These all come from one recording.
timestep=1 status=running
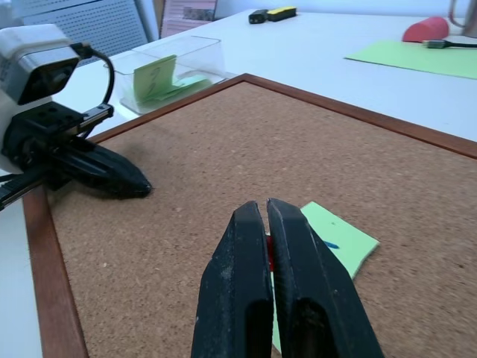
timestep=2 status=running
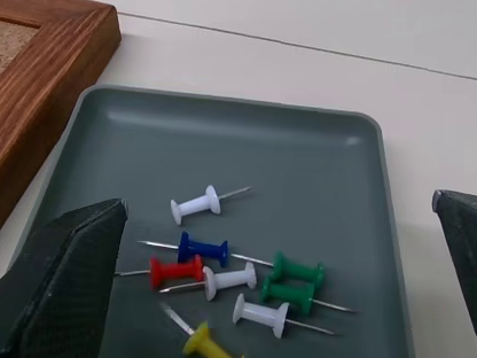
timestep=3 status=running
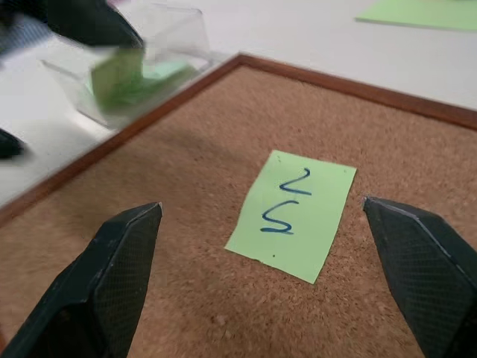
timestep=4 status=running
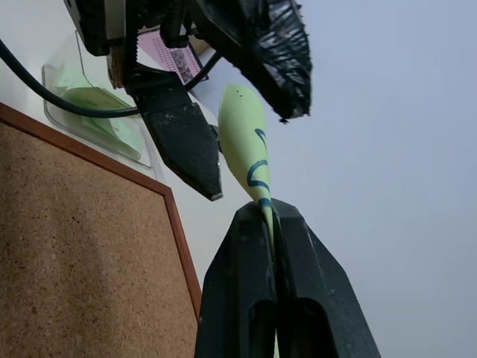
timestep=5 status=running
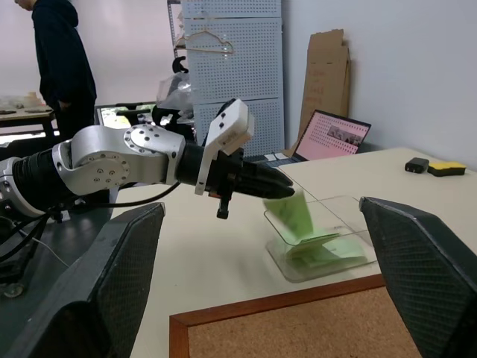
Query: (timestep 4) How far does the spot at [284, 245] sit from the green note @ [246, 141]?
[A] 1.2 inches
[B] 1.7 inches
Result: B
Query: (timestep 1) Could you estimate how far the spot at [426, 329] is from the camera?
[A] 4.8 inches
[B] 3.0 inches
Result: A
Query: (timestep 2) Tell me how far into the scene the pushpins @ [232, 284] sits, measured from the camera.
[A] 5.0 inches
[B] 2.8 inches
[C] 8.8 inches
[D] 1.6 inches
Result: A
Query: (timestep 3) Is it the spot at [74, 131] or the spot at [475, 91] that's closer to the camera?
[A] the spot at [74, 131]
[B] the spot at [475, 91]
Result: B
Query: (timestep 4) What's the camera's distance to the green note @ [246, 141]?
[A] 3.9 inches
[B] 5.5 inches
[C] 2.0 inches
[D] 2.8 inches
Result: A
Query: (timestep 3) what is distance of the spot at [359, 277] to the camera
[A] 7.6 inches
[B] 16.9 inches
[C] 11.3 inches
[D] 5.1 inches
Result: D
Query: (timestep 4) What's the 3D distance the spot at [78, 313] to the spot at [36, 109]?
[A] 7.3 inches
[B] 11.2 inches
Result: A
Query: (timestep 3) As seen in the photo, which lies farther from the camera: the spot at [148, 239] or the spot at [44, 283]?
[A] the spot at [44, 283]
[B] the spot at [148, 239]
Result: A
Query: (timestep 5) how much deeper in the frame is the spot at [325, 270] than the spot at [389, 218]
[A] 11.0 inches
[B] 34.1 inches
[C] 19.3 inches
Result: A
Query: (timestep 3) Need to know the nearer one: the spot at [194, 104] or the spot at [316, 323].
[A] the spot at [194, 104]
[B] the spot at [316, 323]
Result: B
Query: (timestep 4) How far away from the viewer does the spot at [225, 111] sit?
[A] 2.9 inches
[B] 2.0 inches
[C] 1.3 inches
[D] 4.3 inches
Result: D
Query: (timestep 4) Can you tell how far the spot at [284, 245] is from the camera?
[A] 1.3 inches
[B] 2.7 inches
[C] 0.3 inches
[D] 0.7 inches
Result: B
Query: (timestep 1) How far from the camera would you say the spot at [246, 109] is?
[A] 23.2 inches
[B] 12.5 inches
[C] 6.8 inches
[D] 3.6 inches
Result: B
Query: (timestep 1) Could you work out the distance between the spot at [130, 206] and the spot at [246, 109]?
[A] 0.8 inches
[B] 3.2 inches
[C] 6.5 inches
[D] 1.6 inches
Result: C
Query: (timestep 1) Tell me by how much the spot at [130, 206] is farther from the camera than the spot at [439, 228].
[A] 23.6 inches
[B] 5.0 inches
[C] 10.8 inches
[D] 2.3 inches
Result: D
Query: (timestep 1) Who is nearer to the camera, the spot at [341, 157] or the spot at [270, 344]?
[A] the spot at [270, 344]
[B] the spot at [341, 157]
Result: A
